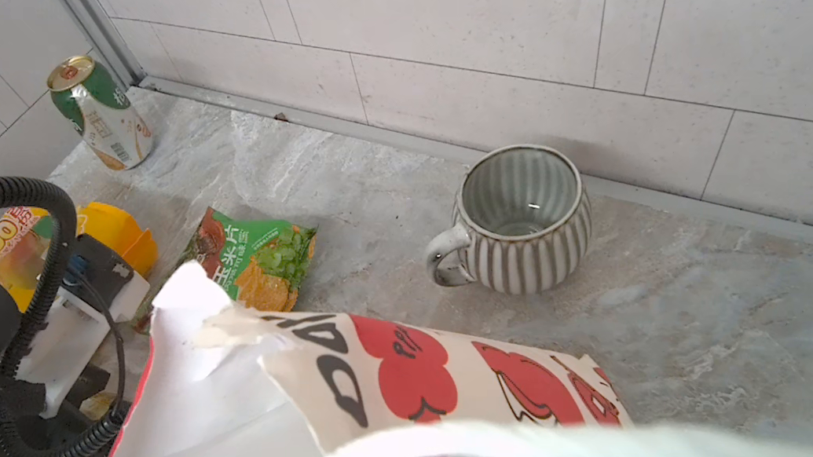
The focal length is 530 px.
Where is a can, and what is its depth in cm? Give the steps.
Position in the image: (91, 101)
Edges: (78, 130), (124, 93)
Size in pixels = √((124 − 78)² + (130 − 93)²) = 59 px
True size ≈ 6.2 cm
Depth = focal length × true size / size in pixels = 530 × 6.2 / 59 = 55.7 cm
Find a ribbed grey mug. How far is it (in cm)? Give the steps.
Position in the image: (515, 242)
Edges: (502, 292), (519, 145)
Size in pixels = √((519 − 502)² + (292 − 145)²) = 148 px
True size ≈ 10.9 cm
Depth = focal length × true size / size in pixels = 530 × 10.9 / 148 = 39.0 cm
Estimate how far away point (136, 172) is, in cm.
62.8
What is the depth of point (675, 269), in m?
0.401
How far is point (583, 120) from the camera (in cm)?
45.3
